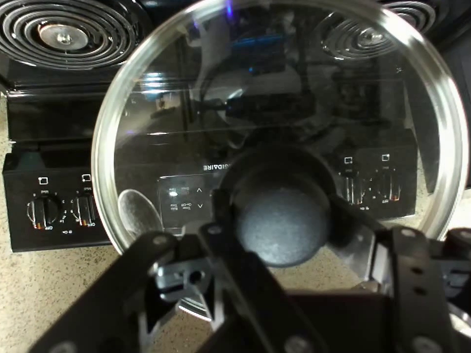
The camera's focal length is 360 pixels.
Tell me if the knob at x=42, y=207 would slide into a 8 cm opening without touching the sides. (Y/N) Y
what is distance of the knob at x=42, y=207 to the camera 62.2 cm
